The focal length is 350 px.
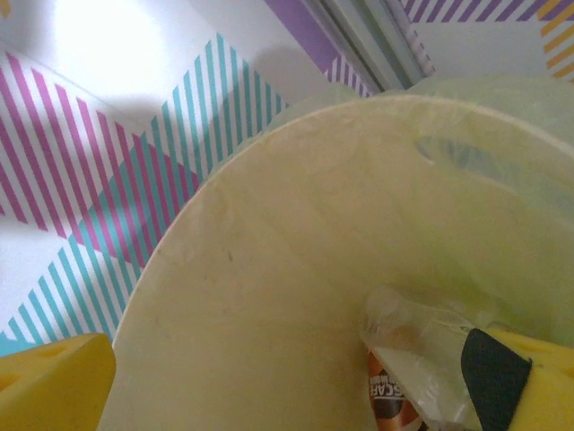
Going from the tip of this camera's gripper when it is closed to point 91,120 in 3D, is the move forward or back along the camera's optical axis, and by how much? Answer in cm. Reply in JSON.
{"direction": "forward", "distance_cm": 12.8}

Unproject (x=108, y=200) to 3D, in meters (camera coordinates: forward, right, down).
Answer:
(0.247, -0.123, -0.011)

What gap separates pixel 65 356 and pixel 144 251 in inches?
8.33

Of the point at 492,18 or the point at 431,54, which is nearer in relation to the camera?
the point at 492,18

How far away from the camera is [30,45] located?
191 millimetres

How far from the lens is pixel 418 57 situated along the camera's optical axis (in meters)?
0.28

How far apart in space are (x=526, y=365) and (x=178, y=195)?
0.24m

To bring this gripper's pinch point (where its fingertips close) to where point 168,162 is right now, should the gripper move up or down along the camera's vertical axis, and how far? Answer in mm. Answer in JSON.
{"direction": "up", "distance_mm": 74}

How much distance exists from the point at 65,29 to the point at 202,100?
0.287 feet

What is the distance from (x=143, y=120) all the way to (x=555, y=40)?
0.25 meters

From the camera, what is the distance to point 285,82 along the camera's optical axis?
27.6cm

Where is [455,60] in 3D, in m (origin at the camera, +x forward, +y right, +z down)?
(0.261, 0.129, -0.117)

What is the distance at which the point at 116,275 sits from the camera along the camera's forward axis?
27.4 cm

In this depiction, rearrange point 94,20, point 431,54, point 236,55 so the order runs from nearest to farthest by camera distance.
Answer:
point 94,20, point 236,55, point 431,54

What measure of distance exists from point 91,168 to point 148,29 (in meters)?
0.10

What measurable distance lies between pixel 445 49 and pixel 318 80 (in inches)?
3.79

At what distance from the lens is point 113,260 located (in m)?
0.27

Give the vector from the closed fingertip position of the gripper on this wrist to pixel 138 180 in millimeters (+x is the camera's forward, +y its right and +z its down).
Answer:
(159, -105, -61)

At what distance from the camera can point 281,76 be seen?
0.27m

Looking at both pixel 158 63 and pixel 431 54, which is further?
pixel 431 54

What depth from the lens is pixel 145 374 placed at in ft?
0.68

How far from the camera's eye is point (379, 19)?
254 mm

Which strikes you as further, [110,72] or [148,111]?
[148,111]

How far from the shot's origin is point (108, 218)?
25.2cm

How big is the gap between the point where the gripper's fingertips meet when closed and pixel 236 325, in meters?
0.16

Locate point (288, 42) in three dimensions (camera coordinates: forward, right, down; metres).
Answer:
(0.263, 0.004, -0.131)

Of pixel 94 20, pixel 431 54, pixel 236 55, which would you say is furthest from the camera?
pixel 431 54
